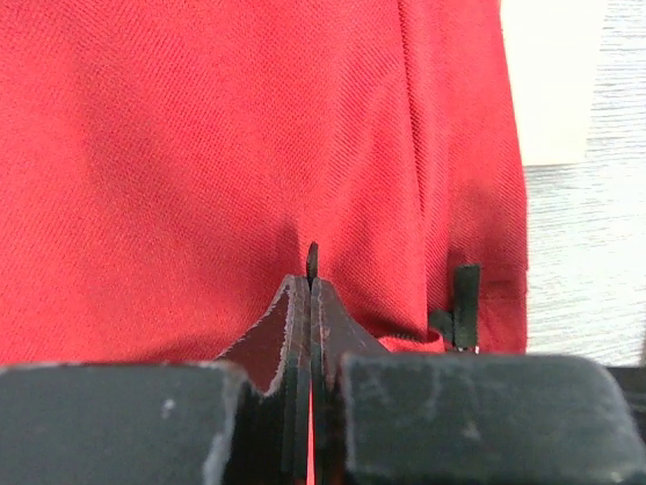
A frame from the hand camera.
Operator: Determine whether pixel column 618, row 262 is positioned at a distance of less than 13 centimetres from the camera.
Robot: no
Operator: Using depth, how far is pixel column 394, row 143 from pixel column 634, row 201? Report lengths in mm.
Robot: roughly 239 millimetres
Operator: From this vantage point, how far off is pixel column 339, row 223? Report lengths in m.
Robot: Roughly 0.158 metres from the viewpoint.
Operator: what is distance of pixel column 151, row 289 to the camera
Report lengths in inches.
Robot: It's roughly 5.8 inches from the lens.
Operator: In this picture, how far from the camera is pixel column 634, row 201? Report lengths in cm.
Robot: Roughly 30.3 centimetres from the viewpoint.
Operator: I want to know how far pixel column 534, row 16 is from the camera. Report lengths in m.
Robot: The camera is 0.226 metres from pixel column 534, row 16.
